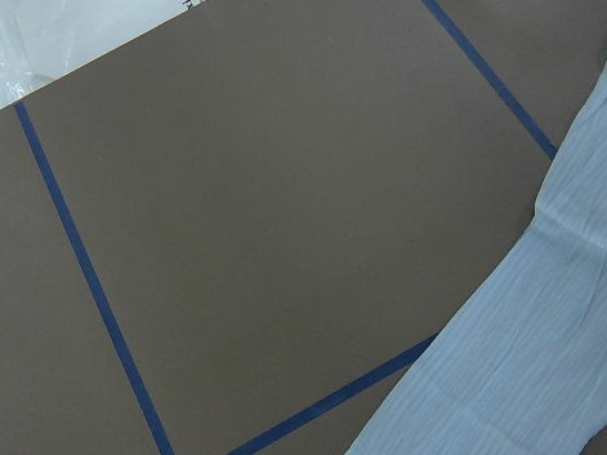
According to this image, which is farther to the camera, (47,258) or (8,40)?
(8,40)

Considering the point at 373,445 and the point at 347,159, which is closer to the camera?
the point at 373,445

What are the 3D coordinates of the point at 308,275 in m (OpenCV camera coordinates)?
(0.004, 0.040, 0.510)

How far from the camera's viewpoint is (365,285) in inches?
19.84

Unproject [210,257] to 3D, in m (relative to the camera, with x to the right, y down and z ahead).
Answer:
(-0.081, 0.026, 0.521)

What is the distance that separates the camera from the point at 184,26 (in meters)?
0.599

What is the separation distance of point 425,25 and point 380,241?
0.221 m

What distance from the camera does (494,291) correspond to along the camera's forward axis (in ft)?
1.619

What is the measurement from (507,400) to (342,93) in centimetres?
29.8

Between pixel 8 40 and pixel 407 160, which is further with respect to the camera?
pixel 8 40

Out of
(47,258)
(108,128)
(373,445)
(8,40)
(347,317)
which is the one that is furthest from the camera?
(8,40)

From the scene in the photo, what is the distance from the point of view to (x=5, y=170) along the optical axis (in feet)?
1.848

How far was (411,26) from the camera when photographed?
0.578 metres

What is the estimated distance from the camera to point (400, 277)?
50.4 cm

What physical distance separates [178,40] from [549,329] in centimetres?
43.1

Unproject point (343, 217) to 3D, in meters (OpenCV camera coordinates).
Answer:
(0.035, -0.009, 0.524)

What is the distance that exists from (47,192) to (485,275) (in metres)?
0.400

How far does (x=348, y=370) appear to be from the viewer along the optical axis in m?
0.484

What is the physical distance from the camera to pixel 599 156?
0.521 metres

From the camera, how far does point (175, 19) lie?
603 mm

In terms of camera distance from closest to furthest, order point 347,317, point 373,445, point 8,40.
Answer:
point 373,445
point 347,317
point 8,40

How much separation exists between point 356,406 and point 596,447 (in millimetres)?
175

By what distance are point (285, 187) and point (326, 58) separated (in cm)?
13.7
